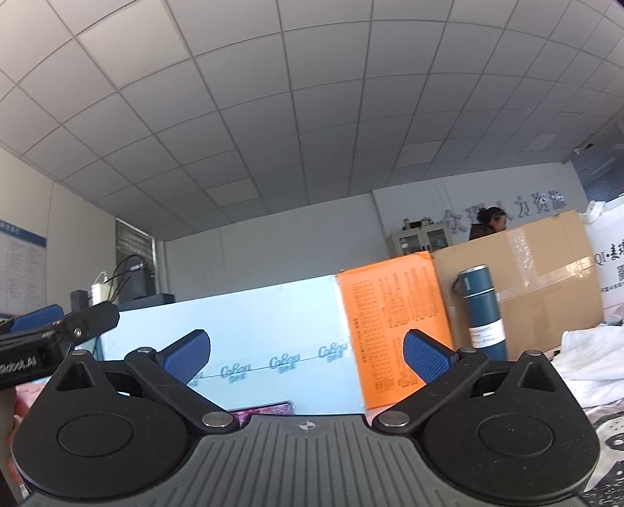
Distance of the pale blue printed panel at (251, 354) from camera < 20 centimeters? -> No.
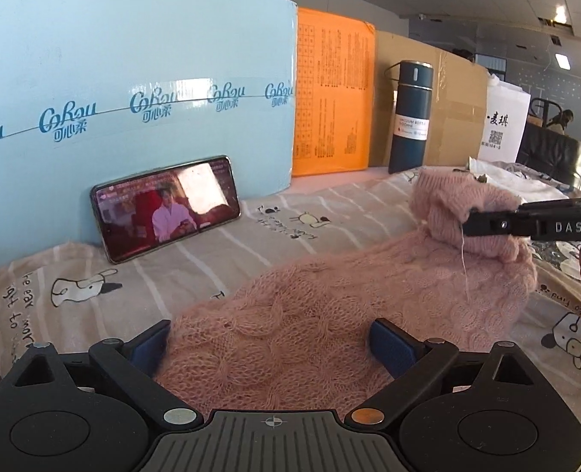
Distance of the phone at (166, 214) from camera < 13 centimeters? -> No.
